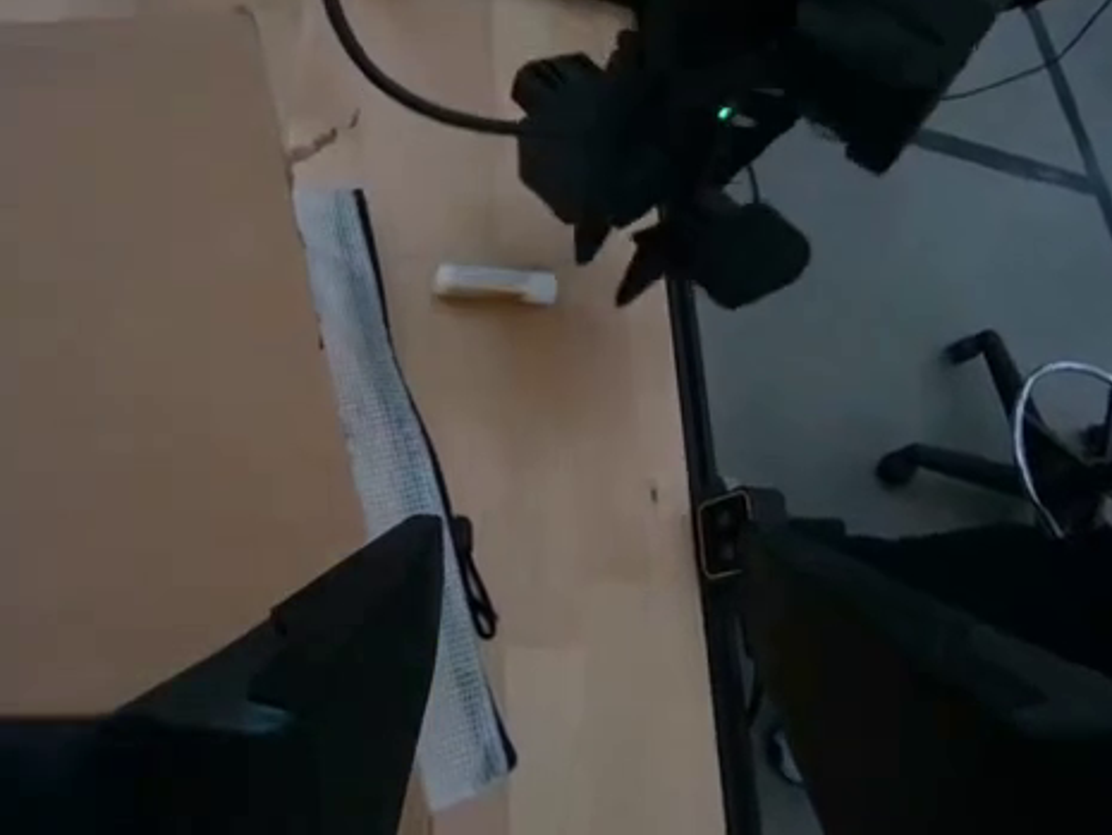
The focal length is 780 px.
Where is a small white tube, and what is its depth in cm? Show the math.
Position in the image: (465, 283)
Edges: (434, 280), (555, 289)
Apparent size = √((555 - 434)² + (289 - 280)²) = 121 px
Physical size ≈ 7.8 cm
Distance = focal length × physical size / apparent size = 780 × 7.8 / 121 = 50.3 cm
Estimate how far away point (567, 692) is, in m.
0.410
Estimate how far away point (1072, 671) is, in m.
0.064
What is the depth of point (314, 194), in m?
0.453
